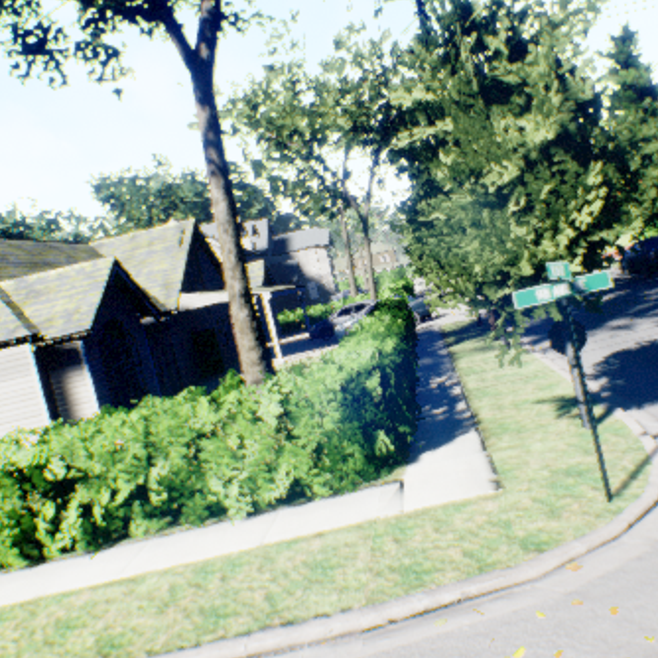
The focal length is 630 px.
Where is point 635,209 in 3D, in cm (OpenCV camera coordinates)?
(1549, -604, 2957)

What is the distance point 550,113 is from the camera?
710cm

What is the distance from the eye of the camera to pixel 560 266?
230 inches

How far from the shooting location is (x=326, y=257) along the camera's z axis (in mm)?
75451

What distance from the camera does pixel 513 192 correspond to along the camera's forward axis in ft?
25.2

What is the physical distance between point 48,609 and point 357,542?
3529 mm

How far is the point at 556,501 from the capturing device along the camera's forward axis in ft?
21.4

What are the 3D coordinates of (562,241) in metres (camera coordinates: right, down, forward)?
(2.88, -1.09, 7.34)

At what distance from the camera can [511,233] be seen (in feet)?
25.2

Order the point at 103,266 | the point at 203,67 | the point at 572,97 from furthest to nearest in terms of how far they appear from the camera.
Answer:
1. the point at 103,266
2. the point at 203,67
3. the point at 572,97

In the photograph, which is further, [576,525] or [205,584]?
[205,584]

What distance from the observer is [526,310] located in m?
8.10

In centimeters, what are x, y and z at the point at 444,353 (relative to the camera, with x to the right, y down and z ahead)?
(358, 70, 1882)

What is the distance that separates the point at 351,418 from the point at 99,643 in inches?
150

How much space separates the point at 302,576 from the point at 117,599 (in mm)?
2192

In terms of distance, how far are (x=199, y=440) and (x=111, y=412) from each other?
133cm

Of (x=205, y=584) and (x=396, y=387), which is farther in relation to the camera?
(x=396, y=387)

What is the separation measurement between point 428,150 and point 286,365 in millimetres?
14162

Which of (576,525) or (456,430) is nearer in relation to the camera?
(576,525)

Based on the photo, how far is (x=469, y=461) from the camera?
8541 millimetres

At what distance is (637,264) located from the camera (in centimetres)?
2703

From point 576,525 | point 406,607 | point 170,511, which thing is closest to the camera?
point 406,607

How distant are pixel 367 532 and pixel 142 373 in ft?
56.0
